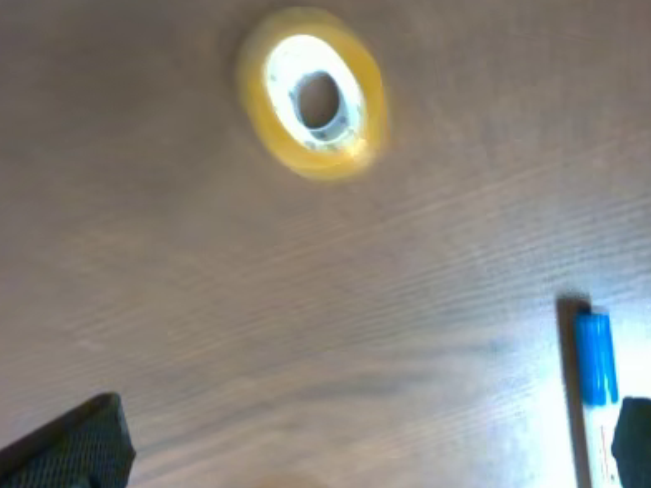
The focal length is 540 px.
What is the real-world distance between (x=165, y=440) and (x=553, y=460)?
0.17 metres

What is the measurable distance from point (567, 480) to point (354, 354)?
0.11m

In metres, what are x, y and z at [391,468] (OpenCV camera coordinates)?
(0.029, 0.097, 0.234)

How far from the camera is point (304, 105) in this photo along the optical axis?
216 millimetres

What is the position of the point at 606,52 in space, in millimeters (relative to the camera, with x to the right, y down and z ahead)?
(115, -79, 207)

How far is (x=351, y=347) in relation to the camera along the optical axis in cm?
22.8

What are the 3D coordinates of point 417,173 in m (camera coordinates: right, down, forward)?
(0.038, -0.029, 0.217)

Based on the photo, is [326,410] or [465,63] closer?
[465,63]

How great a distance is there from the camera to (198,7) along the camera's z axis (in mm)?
214

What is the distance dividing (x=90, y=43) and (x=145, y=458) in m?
0.17

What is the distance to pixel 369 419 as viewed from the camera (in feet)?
0.76

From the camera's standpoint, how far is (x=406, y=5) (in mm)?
210

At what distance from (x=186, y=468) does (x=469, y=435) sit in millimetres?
121

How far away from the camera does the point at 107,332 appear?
23.2 centimetres

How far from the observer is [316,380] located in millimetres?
231

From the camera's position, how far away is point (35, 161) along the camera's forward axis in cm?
22.5

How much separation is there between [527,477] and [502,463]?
13 mm

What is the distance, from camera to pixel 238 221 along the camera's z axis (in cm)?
22.4

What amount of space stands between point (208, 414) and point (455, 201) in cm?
13.7

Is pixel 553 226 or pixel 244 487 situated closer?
pixel 553 226
